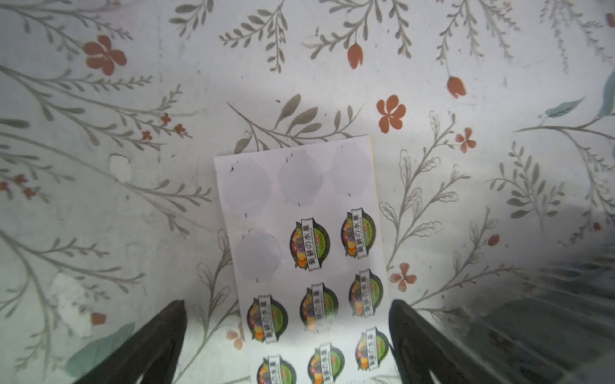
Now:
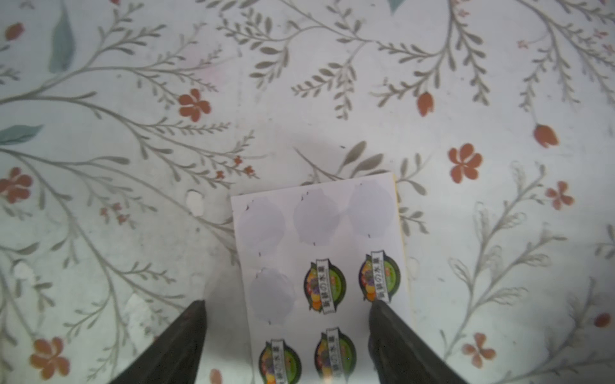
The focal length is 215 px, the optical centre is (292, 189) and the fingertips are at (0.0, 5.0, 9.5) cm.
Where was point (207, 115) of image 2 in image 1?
[122, 66]
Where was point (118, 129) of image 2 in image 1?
[7, 86]
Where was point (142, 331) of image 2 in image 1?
[76, 310]
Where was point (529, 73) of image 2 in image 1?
[445, 27]
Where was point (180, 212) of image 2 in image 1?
[103, 179]
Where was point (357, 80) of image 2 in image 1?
[288, 30]
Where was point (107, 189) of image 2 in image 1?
[4, 159]
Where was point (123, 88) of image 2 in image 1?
[5, 33]
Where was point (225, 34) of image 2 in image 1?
out of view
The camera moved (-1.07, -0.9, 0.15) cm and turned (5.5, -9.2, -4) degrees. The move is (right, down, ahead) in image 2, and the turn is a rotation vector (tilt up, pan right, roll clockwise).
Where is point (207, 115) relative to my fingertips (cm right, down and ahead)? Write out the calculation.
Same point in image 1: (122, 66)
Lens distortion: small
Without the rotation = (122, 66) rotated by (-5.5, 9.2, 4) degrees = (185, 94)
Shift in x = 185 - 207 = -22 px
Pixels from centre = 185 - 292 = -107 px
Depth = (focal length · move right - pixels from centre · move ahead) / shift = (215 · (-1.07) - (-107) · 0.15) / (-22) = (-230.05 - (-16.05)) / (-22) = -214 / (-22) = 9.7 cm
Right of the camera ≈ -3.9 cm
Down from the camera ≈ -3.2 cm
From the fingertips = (right, down, depth) - fingertips = (-3.9, -3.2, 9.7) - (0.0, 5.0, 9.5) = (-3.9, -8.2, 0.2) cm
Between the fingers? no
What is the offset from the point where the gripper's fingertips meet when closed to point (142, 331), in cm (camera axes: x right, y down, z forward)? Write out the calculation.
Same point in image 1: (76, 310)
Lens distortion: small, but non-square pixels can throw off triangulation
Depth by eye ≈ 9.4 cm
Right of the camera ≈ -6.6 cm
Down from the camera ≈ 5.8 cm
From the fingertips = (right, down, depth) - fingertips = (-6.6, 5.8, 9.4) - (0.0, 5.0, 9.5) = (-6.6, 0.8, -0.1) cm
Between the fingers? no
